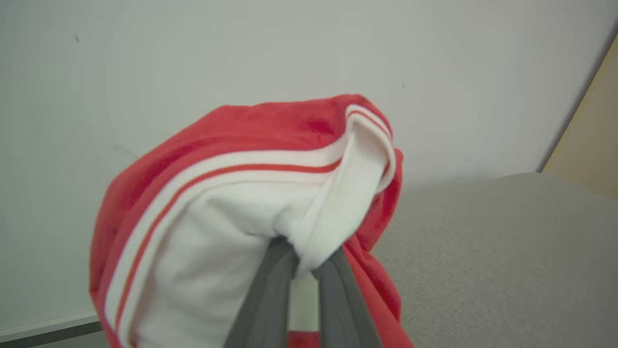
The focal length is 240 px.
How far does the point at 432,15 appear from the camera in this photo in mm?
396

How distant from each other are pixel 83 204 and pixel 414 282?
0.521 m

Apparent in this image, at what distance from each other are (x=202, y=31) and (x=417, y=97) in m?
0.402

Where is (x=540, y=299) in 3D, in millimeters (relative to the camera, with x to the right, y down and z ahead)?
(261, 118, 247)

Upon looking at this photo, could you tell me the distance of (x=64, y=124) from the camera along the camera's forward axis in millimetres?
322

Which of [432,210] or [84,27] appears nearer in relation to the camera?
[84,27]

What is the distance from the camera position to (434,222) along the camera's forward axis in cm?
36.6

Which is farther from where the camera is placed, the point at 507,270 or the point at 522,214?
the point at 522,214

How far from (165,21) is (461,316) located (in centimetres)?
50.3

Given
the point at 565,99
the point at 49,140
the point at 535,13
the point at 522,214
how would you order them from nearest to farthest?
the point at 49,140
the point at 522,214
the point at 535,13
the point at 565,99

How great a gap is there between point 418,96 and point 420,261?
0.342 meters

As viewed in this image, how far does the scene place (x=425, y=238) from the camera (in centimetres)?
33.2

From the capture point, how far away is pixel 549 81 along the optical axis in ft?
1.841

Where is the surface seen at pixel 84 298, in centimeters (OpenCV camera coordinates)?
(-47.2, 22.2, 47.5)

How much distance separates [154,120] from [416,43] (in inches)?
18.25

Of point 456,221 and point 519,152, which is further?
point 519,152

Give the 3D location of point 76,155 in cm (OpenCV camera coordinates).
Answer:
(-35.4, -5.9, 34.6)

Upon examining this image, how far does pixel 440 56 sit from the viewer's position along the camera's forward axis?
0.439 meters

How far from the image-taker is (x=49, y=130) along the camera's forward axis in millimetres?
318

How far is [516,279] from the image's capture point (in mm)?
271

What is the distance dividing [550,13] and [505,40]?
5.28 inches

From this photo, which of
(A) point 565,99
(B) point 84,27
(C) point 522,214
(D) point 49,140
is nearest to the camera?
(B) point 84,27

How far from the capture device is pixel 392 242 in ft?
1.066
